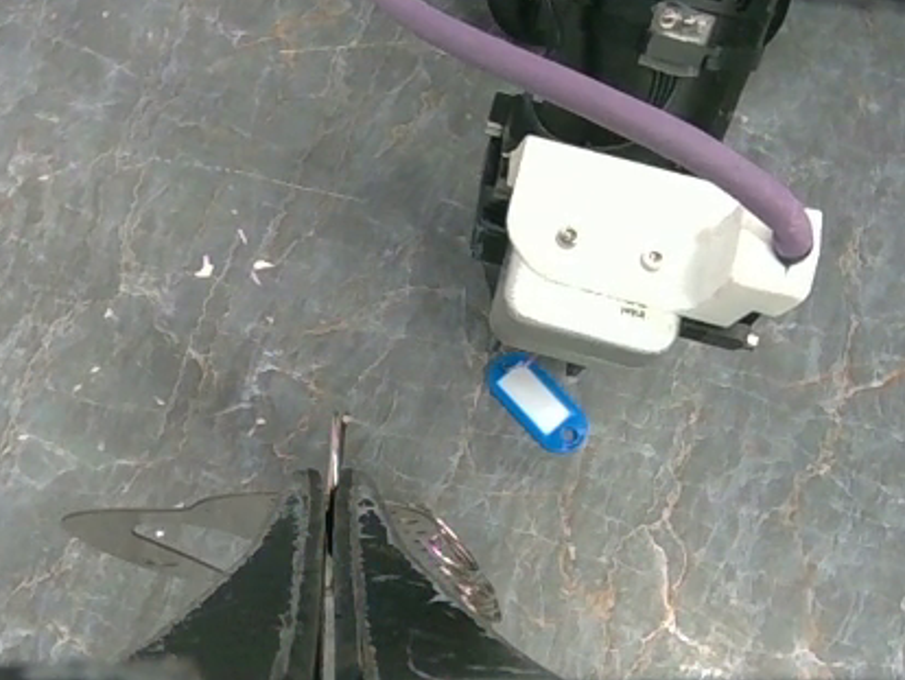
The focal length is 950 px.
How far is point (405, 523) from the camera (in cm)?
37.3
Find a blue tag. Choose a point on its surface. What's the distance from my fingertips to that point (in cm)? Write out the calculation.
Where the fingertips would meet: at (330, 491), depth: about 14.9 cm
Blue tag: at (523, 385), depth: about 39.0 cm
Forward = object depth - fingertip depth = 39.0 - 14.9 = 24.1 cm
Right of the fingertips: about 7.6 cm
Down from the fingertips: about -1.3 cm
Total distance = sqrt(forward^2 + right^2 + down^2) = sqrt(24.1^2 + 7.6^2 + (-1.3)^2) = 25.3 cm
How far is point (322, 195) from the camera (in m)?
0.430
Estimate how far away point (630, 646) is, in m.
0.356
